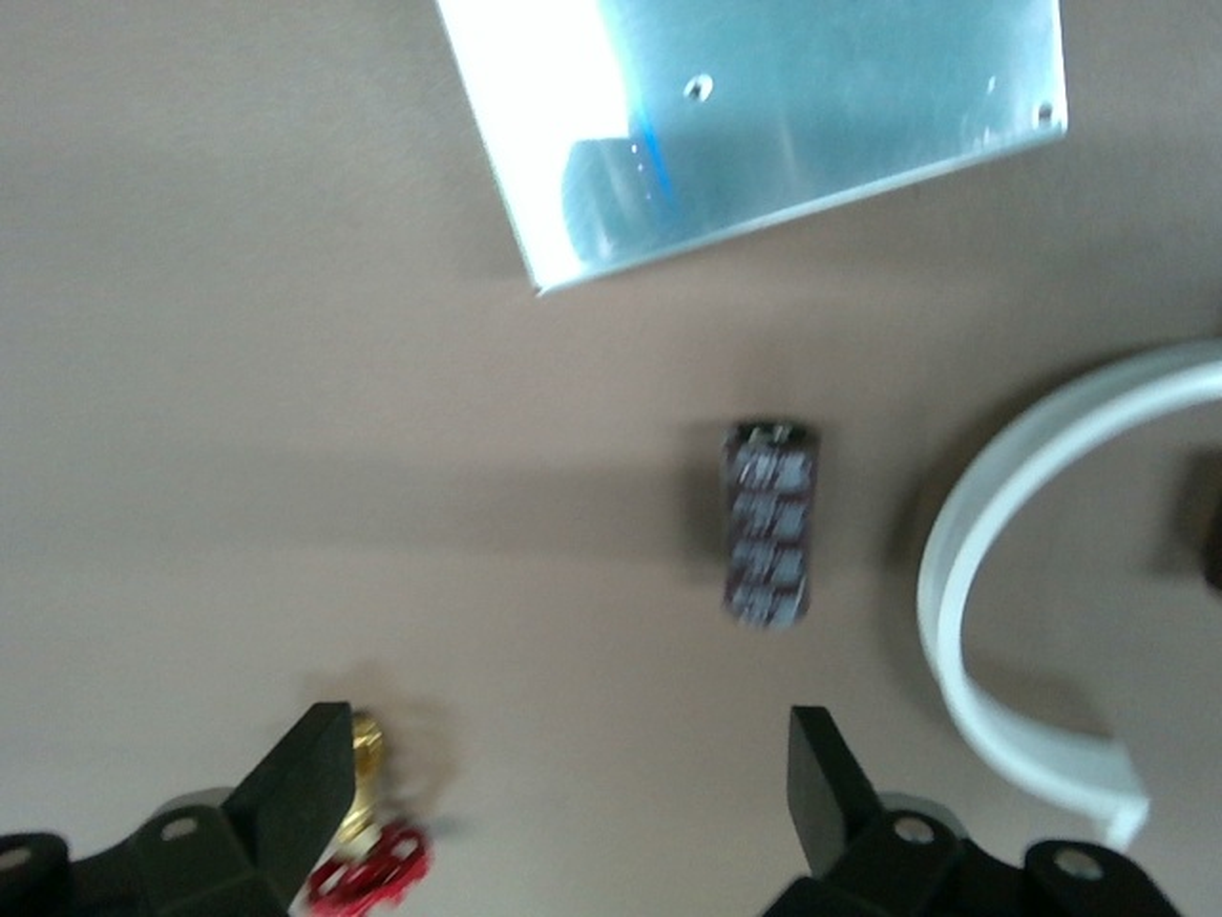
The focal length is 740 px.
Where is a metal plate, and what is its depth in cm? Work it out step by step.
Position in the image: (655, 128)
Edges: (485, 144), (1033, 144)
Size in the image = 1033 - 485 = 548 px
Actual size ≈ 12.8 cm
Depth = focal length × actual size / size in the image = 740 × 12.8 / 548 = 17.3 cm
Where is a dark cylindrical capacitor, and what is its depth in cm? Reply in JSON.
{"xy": [770, 457], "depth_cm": 21.6}
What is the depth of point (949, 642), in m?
0.239
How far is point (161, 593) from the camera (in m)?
0.285
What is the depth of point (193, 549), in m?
0.276
